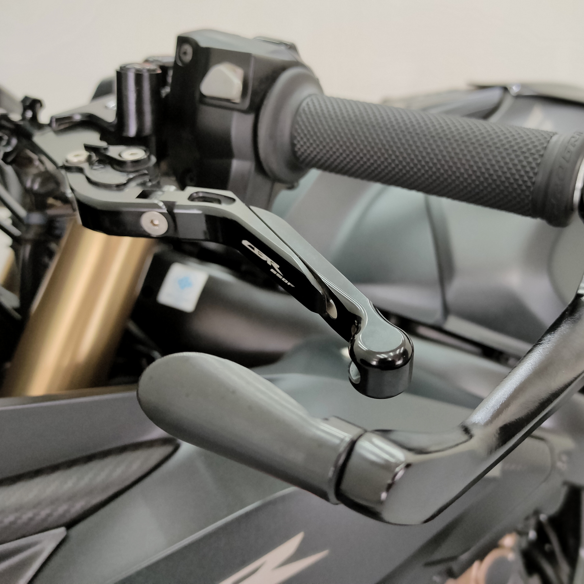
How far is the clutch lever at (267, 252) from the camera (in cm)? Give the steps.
Opposite edges: (70, 152), (411, 360)
Physical size ≈ 13.8 cm
Size in pixels = √((411 − 70)² + (360 − 152)²) = 399 px
Focal length ≈ 790 px
Depth = focal length × physical size ÷ size in pixels = 790 × 13.8 ÷ 399 = 27.3 cm
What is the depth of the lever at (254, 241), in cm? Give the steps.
Opposite edges: (70, 152), (412, 361)
Physical size ≈ 13.8 cm
Size in pixels = √((412 − 70)² + (361 − 152)²) = 401 px
Depth = focal length × physical size ÷ size in pixels = 790 × 13.8 ÷ 401 = 27.2 cm
